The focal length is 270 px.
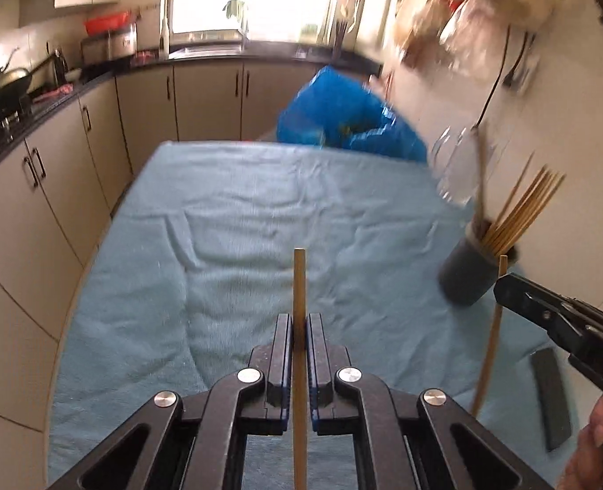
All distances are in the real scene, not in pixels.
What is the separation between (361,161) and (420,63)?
714 mm

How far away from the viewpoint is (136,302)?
0.834 ft

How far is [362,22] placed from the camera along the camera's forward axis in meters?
1.23

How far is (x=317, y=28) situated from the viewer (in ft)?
4.75

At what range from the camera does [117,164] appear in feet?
4.17

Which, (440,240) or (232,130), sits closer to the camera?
(440,240)

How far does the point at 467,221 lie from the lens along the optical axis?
46.6 centimetres

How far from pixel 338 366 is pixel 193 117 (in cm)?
154.2

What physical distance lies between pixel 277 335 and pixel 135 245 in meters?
0.29

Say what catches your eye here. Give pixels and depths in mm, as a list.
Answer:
- tabletop (258, 221): 372 mm

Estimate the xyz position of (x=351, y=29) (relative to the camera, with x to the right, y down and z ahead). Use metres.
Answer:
(0.327, -1.389, 1.328)

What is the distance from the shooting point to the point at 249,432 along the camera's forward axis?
65mm

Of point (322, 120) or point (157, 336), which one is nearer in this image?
point (157, 336)

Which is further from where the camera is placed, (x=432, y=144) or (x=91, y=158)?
(x=91, y=158)

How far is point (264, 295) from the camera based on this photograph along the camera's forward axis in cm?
29.2

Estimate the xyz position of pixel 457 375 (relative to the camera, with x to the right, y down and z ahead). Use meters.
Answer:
(0.180, 0.149, 0.249)

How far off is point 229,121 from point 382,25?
1.01 m

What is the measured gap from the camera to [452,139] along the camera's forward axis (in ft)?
1.49
